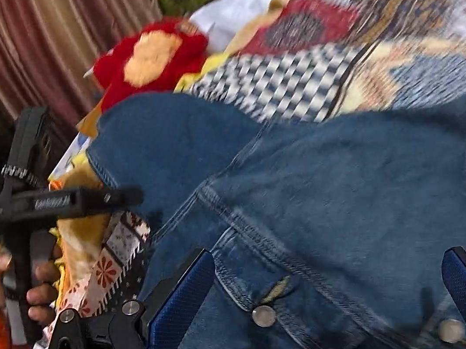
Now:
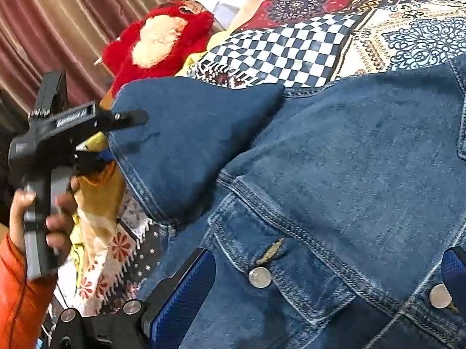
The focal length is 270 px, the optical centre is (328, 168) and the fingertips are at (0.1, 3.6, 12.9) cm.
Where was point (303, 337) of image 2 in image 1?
out of view
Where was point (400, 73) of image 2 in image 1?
[405, 110]
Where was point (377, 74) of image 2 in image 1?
[381, 109]
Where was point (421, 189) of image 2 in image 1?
[428, 227]
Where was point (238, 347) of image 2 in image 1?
out of view
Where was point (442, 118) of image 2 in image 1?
[448, 156]
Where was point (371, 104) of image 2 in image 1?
[377, 141]
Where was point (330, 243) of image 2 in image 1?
[337, 281]
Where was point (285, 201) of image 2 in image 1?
[289, 240]
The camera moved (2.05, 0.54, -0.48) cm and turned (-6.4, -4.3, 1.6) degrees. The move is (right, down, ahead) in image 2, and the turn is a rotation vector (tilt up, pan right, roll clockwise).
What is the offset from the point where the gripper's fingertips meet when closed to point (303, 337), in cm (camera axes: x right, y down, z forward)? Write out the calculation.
In image 1: out of view, so can't triangulate
Estimated depth ~ 15.5 cm
Right of the camera ~ -1.7 cm
Down from the camera ~ 11.4 cm
From the fingertips = (right, down, depth) - fingertips = (-1.7, 11.4, 15.5) - (0.1, 3.6, 12.9) = (-1.8, 7.8, 2.6) cm
Would closing now pinch that exact spot? no
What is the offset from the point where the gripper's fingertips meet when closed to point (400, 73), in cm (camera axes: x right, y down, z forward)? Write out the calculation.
In image 1: (405, 110)
Lens distortion: small
Without the rotation = (405, 110) rotated by (6.4, 4.3, -1.6) degrees = (428, 73)
Disparity in x = 428 - 400 = 28 px
Pixels from centre = 428 - 328 = 100 px
Depth = (focal length * move right - pixels from centre * move ahead) / disparity = (270 * 2.05 - 100 * (-0.48)) / 28 = (553.5 - (-48)) / 28 = 601.5 / 28 = 21.5 cm
Right of the camera ~ 6.2 cm
Down from the camera ~ -8.2 cm
From the fingertips = (right, down, depth) - fingertips = (6.2, -8.2, 21.5) - (0.1, 3.6, 12.9) = (6.1, -11.8, 8.6) cm
Would closing now pinch that exact spot? no
